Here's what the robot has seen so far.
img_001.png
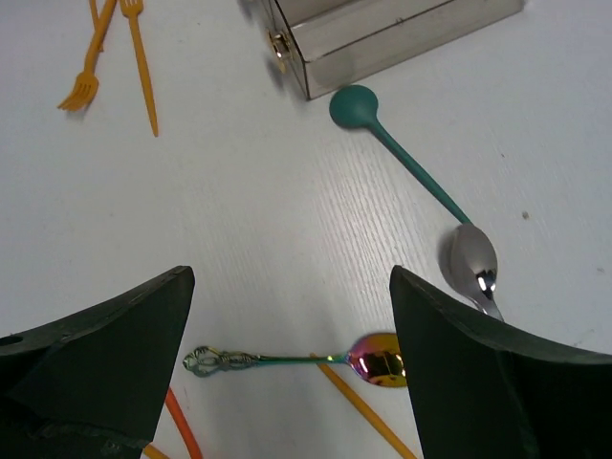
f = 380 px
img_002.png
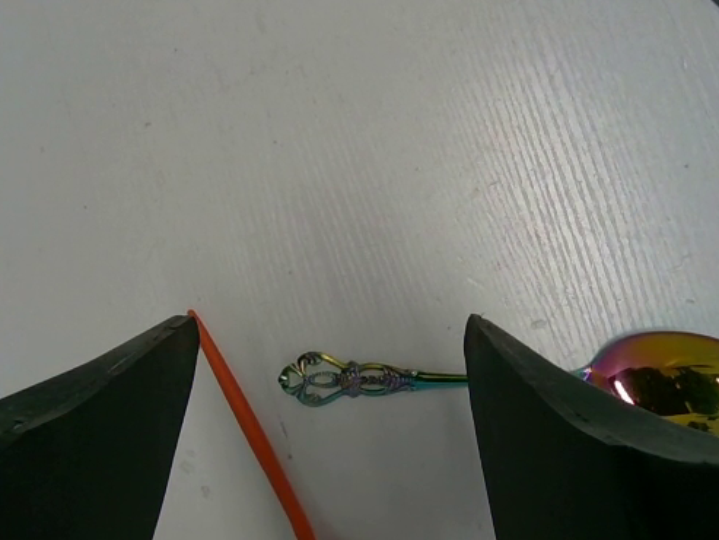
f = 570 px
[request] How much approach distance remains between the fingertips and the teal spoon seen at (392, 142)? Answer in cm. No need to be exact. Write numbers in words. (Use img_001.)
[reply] Nineteen centimetres.
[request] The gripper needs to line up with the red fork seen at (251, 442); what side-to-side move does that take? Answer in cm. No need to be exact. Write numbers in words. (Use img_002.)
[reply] Four centimetres left.
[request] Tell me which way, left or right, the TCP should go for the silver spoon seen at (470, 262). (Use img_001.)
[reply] Right.
